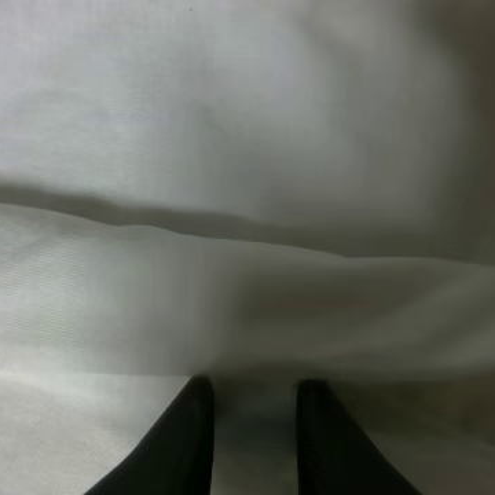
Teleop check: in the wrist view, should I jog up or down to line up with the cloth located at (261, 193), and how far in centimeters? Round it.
up 4 centimeters

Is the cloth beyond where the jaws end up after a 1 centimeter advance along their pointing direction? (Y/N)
Y

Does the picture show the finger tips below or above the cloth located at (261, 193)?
below

